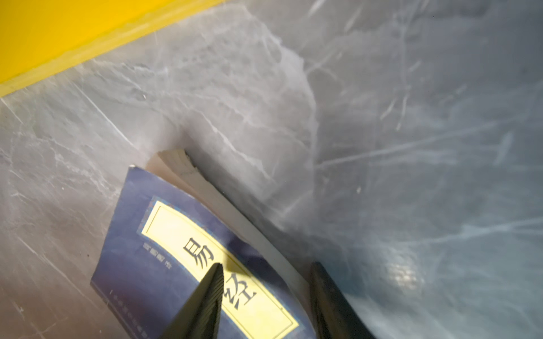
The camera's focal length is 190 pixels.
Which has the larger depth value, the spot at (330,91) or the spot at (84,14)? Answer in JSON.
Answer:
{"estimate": "spot at (84,14)"}
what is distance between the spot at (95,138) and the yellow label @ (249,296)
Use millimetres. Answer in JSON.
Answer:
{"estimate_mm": 142}
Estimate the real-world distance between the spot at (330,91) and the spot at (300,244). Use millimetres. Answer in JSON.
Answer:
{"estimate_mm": 70}
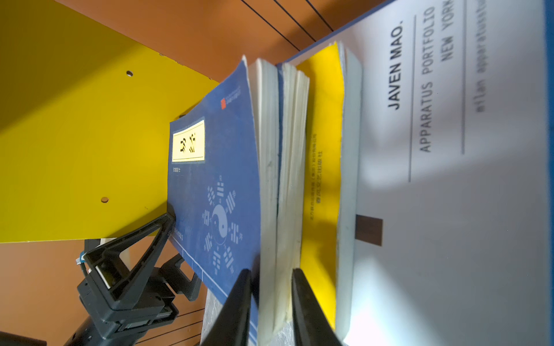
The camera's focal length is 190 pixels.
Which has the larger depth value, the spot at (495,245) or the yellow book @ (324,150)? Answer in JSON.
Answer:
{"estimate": "yellow book @ (324,150)"}
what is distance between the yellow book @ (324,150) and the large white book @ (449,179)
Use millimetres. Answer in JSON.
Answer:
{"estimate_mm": 53}
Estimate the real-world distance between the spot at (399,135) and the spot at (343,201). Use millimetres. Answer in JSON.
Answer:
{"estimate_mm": 41}
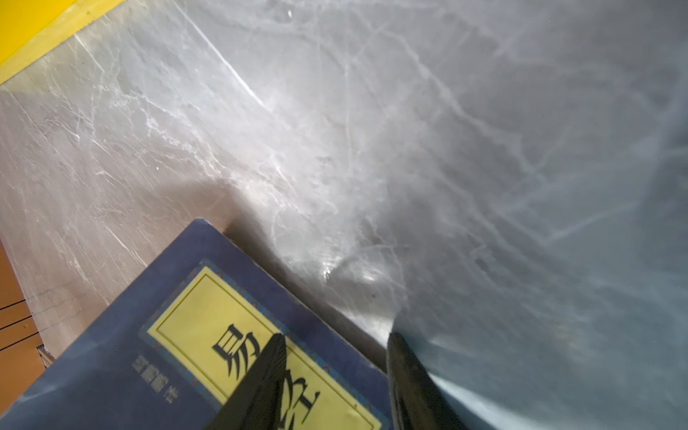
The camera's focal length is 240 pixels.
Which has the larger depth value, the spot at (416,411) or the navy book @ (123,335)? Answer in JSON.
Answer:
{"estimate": "navy book @ (123,335)"}
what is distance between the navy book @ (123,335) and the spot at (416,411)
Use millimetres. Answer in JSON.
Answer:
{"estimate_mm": 107}
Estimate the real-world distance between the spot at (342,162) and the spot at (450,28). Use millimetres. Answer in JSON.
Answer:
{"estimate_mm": 47}
